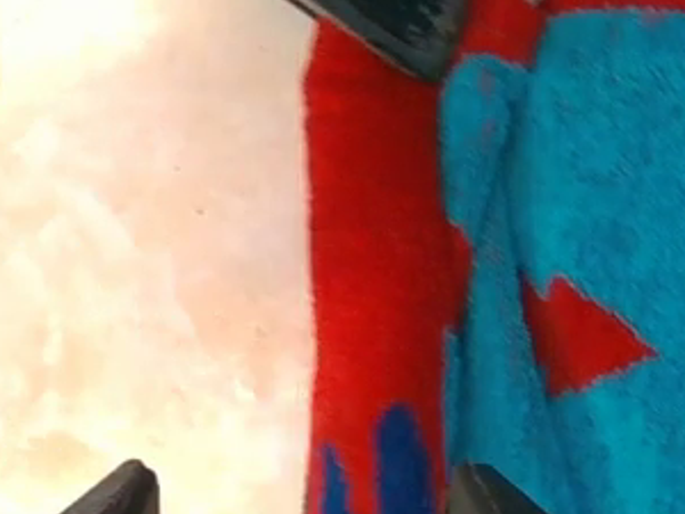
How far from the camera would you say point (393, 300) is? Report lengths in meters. 0.191 m
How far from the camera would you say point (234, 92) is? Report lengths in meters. 0.229 m
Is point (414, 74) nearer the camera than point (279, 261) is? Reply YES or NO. YES
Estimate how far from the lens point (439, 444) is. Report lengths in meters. 0.187 m
